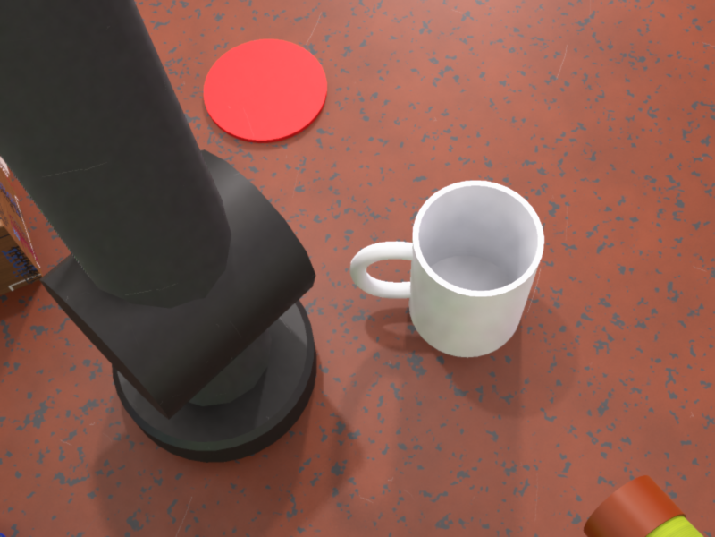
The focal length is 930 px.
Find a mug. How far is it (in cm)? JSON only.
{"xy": [467, 256], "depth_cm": 61.6}
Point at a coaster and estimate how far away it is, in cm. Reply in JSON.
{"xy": [265, 90], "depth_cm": 67.9}
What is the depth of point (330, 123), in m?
0.670
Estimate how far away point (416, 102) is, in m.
0.676
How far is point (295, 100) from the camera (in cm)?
67.5
